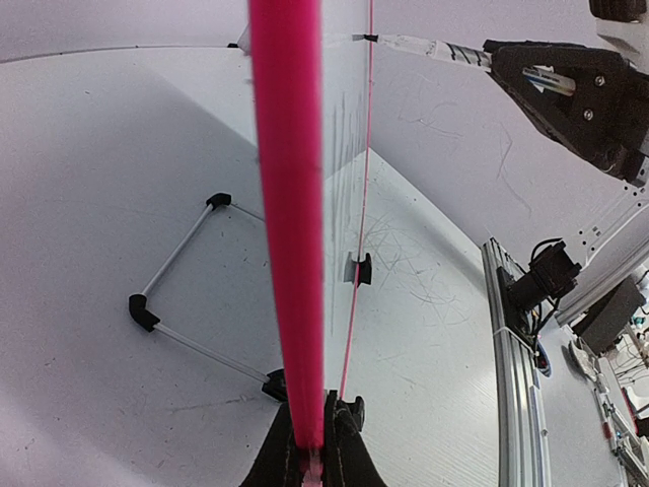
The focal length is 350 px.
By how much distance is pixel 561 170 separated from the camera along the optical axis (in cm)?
59.2

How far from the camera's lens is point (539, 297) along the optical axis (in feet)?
1.702

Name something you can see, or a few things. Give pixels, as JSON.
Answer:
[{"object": "wire stand", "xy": [183, 244]}]

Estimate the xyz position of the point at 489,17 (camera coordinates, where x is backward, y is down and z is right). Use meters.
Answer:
(-0.528, -0.433, 0.343)

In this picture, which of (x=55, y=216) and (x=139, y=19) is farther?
(x=139, y=19)

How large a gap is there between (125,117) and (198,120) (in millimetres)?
100

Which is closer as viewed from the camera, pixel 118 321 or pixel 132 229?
pixel 118 321

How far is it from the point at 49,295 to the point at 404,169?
675 millimetres

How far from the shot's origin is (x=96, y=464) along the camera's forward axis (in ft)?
0.409

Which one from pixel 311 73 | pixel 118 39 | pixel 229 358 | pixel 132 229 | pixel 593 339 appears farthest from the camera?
pixel 593 339

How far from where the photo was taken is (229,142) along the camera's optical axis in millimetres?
403

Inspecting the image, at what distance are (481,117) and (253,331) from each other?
0.616 metres

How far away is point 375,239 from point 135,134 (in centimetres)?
31.5

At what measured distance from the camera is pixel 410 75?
634 millimetres

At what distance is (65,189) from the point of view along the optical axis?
221 mm

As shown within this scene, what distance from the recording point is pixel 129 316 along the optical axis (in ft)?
0.639

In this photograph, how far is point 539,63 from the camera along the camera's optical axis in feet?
0.458

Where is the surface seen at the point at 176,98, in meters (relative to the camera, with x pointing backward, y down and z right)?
(-0.404, -0.181, -0.182)
